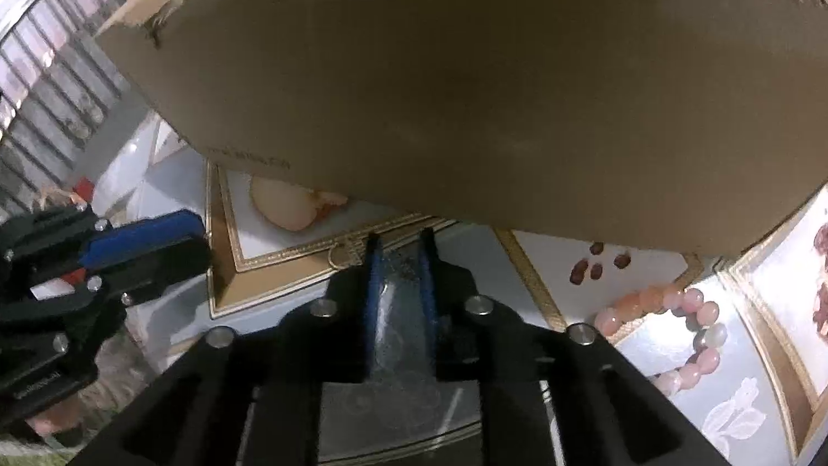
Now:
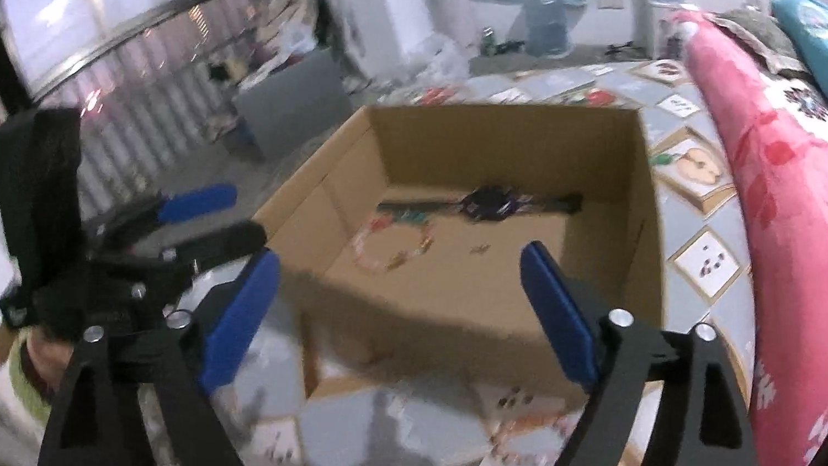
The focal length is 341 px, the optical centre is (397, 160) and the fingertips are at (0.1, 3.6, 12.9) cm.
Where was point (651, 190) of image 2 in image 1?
out of view
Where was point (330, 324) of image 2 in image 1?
[250, 169]
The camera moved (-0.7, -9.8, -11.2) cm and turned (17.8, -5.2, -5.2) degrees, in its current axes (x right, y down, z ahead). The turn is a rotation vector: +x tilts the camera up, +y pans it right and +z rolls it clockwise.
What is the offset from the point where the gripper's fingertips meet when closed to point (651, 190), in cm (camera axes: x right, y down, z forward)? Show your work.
Same point in image 1: out of view, so can't triangulate
Depth by eye ≈ 17.4 cm
Right of the camera ≈ 16.3 cm
Down from the camera ≈ 1.9 cm
Offset = (right, down, depth) − fingertips = (16.3, 1.9, 17.4) − (0.1, 3.6, 12.9) = (16.2, -1.7, 4.5) cm
Between the fingers? no
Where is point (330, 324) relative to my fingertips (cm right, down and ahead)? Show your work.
Same point in image 1: (250, 169)
Lens distortion: too large to triangulate
Depth by eye ≈ 26.9 cm
Right of the camera ≈ -5.8 cm
Down from the camera ≈ 14.4 cm
Offset = (right, down, depth) − fingertips = (-5.8, 14.4, 26.9) − (0.1, 3.6, 12.9) = (-5.9, 10.8, 14.0) cm
Between the fingers? no
